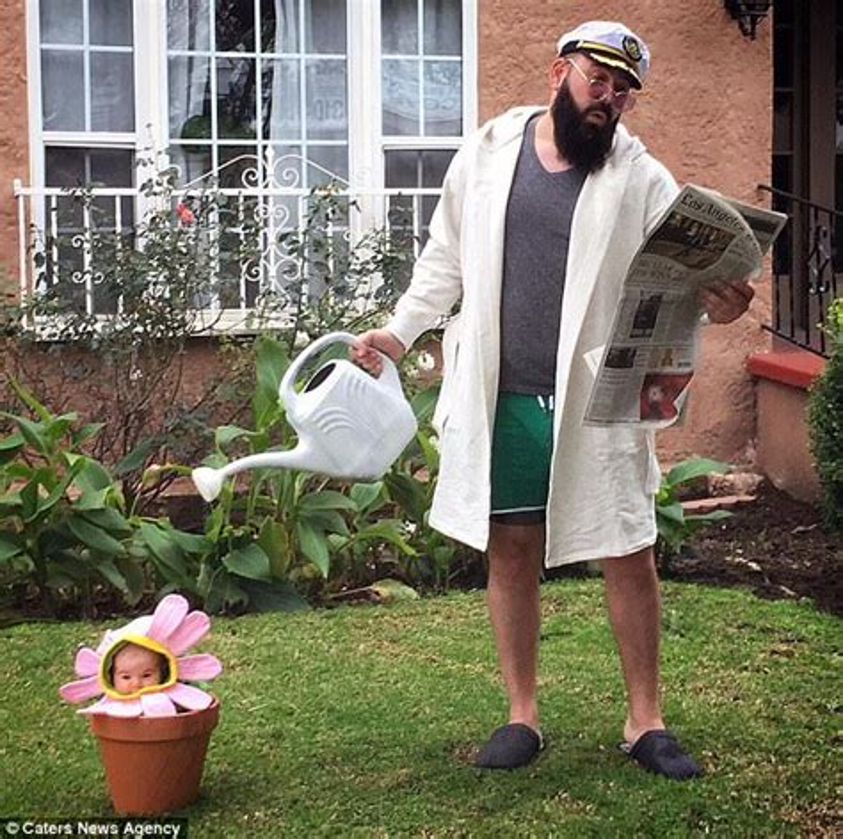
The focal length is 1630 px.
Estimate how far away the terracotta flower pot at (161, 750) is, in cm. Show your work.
Edges: (88, 716), (219, 716)
True size ~ 29.8 cm
Apparent size = 219 - 88 = 131 px
Depth = focal length * true size / apparent size = 1630 * 29.8 / 131 = 370.8 cm
